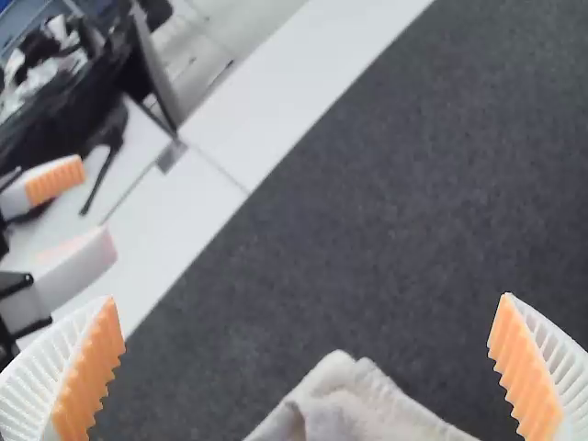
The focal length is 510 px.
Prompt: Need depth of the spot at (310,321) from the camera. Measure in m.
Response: 0.359

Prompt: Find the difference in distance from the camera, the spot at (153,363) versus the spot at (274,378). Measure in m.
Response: 0.066

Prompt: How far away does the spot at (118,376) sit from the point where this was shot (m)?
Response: 0.425

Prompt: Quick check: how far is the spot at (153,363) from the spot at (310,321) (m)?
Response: 0.152

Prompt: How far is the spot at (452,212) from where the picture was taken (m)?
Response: 0.351

